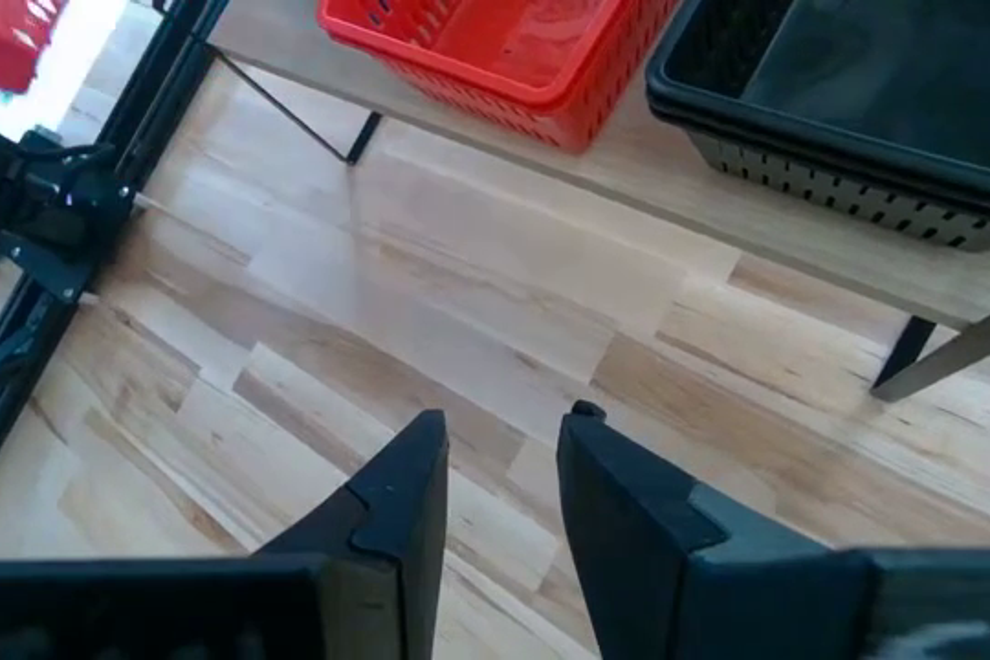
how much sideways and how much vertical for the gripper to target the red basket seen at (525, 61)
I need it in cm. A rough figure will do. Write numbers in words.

right by two centimetres / up by eight centimetres

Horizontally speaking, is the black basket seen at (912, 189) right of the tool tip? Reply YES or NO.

YES

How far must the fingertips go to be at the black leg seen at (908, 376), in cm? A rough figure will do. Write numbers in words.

twenty-four centimetres

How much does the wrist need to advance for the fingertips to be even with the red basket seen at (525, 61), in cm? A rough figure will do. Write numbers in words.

nineteen centimetres

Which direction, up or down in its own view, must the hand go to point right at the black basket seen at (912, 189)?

up

